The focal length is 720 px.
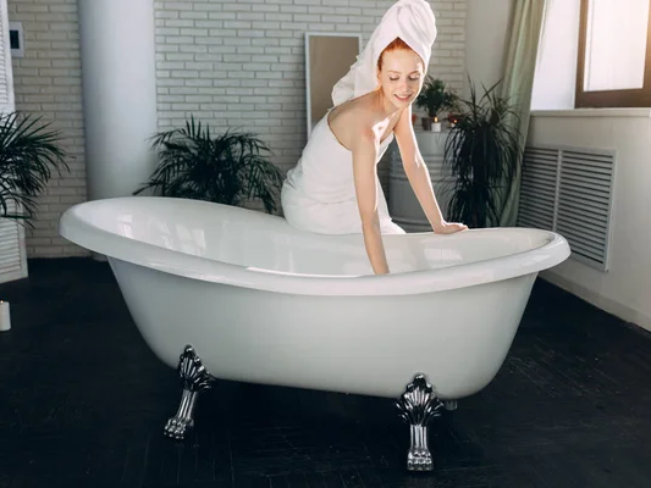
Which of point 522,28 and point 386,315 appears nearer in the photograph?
point 386,315

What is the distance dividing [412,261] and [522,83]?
2.26m

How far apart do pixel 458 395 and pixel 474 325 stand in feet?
0.88

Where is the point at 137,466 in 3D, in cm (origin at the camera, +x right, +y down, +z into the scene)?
(-59, 70, 226)

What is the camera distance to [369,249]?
7.73ft

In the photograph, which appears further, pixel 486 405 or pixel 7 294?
pixel 7 294

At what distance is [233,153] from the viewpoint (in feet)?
17.3

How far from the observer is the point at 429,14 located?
7.52ft

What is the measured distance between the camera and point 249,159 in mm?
5040

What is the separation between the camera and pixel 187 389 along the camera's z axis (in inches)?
95.4

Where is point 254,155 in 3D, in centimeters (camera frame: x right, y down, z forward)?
(-50, -62, 504)

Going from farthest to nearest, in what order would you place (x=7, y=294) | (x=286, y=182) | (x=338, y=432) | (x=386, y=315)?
(x=7, y=294) → (x=286, y=182) → (x=338, y=432) → (x=386, y=315)

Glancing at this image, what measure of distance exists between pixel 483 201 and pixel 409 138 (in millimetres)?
1826

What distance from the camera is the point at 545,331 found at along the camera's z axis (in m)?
3.63

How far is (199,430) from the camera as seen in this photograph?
2524 millimetres

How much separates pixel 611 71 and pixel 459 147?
1.02 metres

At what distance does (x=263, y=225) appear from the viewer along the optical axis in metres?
3.17

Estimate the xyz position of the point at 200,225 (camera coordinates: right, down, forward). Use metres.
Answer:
(-0.55, -0.08, 3.17)

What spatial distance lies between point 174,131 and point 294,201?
207cm

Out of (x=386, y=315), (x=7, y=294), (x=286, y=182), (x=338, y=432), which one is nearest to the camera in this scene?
(x=386, y=315)

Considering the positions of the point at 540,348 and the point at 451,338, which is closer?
the point at 451,338

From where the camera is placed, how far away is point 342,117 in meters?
2.70

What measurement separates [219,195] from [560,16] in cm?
254
